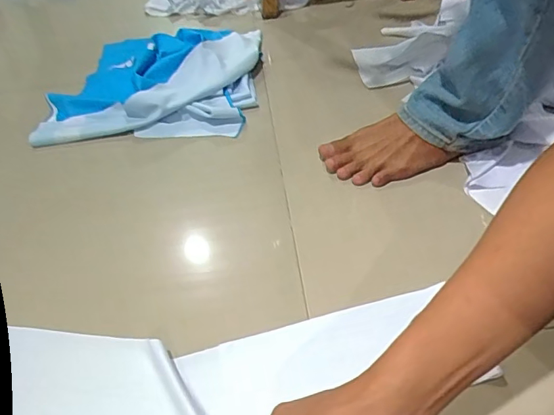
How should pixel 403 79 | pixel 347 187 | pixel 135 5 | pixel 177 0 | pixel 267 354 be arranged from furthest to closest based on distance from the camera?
pixel 135 5 → pixel 177 0 → pixel 403 79 → pixel 347 187 → pixel 267 354

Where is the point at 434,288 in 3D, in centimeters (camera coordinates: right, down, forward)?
(16.5, 8.5, 50.8)

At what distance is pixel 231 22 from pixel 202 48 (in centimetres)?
22.6

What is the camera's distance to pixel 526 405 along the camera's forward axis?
421 millimetres

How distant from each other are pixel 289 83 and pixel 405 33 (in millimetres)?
260

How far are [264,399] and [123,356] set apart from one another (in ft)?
0.474

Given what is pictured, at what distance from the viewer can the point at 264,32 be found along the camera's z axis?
0.928m

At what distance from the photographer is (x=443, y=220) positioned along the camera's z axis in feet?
1.913

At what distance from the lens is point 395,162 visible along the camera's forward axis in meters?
0.625

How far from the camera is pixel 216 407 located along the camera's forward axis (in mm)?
432

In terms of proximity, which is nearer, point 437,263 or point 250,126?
point 437,263

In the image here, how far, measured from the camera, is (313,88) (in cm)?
79.4

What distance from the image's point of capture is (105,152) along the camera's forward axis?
0.710 meters

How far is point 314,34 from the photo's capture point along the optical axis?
2.981ft

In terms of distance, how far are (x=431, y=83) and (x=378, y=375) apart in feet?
1.388

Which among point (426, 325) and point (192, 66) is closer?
point (426, 325)

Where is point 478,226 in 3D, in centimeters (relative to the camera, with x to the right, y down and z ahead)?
(23.7, 2.3, 57.2)

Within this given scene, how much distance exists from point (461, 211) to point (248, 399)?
1.104 ft

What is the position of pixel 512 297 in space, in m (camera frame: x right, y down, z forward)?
(0.155, 0.059, 0.320)

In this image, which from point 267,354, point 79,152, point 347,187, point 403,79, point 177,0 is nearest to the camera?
point 267,354

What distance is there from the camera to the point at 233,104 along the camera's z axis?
74.4 centimetres

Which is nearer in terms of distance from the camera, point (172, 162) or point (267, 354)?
point (267, 354)

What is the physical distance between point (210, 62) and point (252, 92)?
8.5 centimetres
